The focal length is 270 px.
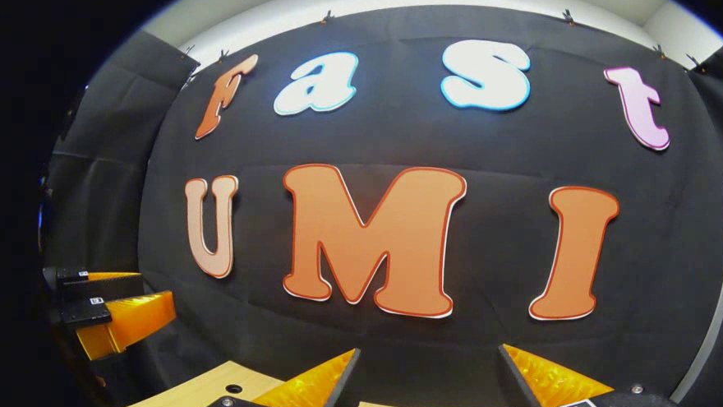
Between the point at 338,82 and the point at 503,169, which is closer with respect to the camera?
the point at 503,169

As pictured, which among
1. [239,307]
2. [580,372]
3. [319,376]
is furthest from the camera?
[239,307]

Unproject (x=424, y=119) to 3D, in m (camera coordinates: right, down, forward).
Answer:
(0.106, -0.176, 0.453)

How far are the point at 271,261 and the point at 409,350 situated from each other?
0.37m

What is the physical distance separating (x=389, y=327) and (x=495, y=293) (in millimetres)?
224

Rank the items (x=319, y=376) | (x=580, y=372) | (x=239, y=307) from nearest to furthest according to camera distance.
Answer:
1. (x=319, y=376)
2. (x=580, y=372)
3. (x=239, y=307)

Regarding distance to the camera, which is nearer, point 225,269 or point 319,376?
point 319,376

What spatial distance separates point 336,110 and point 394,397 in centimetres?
76.3

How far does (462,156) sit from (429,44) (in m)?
0.31

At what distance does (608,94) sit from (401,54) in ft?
1.48

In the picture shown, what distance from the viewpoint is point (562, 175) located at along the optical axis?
0.36 m

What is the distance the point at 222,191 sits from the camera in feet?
2.02

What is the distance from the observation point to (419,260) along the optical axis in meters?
0.44

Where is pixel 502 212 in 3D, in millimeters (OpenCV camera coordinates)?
(234, 12, 398)

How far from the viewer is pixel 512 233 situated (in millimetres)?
392

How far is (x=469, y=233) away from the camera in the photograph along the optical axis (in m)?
0.41

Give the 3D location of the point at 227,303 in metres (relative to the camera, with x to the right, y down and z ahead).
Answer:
(-0.395, 0.290, 0.628)

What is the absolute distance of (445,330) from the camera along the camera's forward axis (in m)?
0.43

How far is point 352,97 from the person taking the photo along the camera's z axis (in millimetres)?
509

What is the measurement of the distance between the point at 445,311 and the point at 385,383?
28.3 centimetres

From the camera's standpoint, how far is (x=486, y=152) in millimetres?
412

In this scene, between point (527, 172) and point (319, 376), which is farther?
point (527, 172)

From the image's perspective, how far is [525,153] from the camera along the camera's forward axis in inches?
15.31
